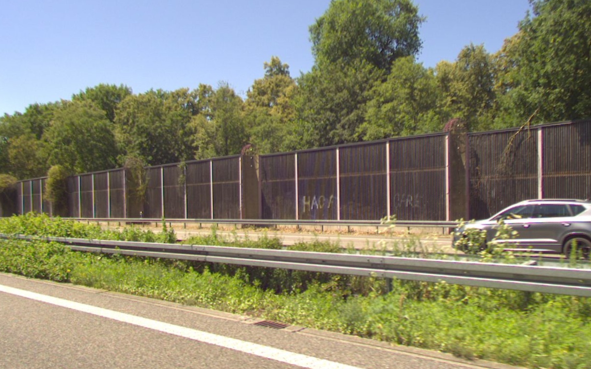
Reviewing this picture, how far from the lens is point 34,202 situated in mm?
64194

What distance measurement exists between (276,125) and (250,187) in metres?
5.93

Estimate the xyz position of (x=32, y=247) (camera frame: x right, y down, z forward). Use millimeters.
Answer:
(-6790, 1592, 13372)

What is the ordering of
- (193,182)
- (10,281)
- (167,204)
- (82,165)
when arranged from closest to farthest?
1. (10,281)
2. (193,182)
3. (167,204)
4. (82,165)

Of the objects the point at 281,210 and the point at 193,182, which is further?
the point at 193,182

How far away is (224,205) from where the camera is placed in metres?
39.5

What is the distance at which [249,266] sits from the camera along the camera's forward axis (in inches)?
368

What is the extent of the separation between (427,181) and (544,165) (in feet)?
19.3

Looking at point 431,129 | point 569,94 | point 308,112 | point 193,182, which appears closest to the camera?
point 569,94

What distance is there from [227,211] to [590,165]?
2464cm

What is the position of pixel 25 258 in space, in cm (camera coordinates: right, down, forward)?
(-649, 174, 1245)

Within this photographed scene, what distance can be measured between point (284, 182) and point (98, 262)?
26.0m

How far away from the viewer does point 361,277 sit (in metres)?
7.98

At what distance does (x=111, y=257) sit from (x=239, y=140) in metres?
32.1

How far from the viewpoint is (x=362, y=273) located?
293 inches

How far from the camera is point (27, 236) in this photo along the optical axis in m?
15.3

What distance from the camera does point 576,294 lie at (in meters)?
5.70

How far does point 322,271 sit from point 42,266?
7.36m

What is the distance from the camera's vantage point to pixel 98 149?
6149cm

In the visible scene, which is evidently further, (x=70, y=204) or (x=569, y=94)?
(x=70, y=204)

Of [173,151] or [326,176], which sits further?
[173,151]

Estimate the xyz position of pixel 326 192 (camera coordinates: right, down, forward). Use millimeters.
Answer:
(2026, 546, 33835)

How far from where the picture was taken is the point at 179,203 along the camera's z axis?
44.4 m
